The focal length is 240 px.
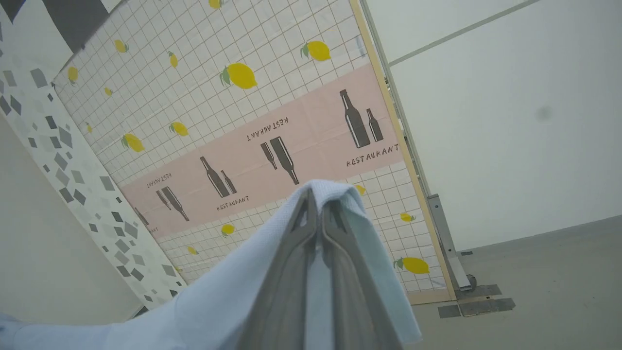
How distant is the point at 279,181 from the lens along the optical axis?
88.8 centimetres

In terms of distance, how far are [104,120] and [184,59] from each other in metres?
0.520

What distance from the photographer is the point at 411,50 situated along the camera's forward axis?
2.583ft

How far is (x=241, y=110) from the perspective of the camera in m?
0.824

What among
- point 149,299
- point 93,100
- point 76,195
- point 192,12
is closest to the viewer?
point 192,12

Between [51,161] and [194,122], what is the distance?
0.987m

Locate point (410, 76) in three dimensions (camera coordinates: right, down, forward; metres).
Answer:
(0.336, -0.330, 0.814)

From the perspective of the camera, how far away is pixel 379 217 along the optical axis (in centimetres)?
83.5

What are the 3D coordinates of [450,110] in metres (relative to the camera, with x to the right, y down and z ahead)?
(0.476, -0.216, 0.821)

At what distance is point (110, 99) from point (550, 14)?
155.7 centimetres

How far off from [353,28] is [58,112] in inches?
53.19

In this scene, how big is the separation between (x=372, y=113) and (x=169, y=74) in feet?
2.376

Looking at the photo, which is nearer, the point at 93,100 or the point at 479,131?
the point at 479,131

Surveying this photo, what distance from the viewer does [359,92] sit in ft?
2.323

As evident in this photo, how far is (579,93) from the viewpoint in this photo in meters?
0.709

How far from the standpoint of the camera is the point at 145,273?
1.345m

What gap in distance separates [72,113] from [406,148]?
140.7cm

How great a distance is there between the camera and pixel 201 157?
3.077 feet

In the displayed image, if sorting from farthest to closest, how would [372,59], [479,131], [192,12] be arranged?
[479,131] > [192,12] > [372,59]

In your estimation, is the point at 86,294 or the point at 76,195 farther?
the point at 86,294

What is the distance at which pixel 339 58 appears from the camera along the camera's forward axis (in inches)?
27.17

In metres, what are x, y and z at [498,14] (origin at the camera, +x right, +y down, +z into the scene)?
(0.558, -0.476, 0.696)

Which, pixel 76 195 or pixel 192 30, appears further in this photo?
pixel 76 195
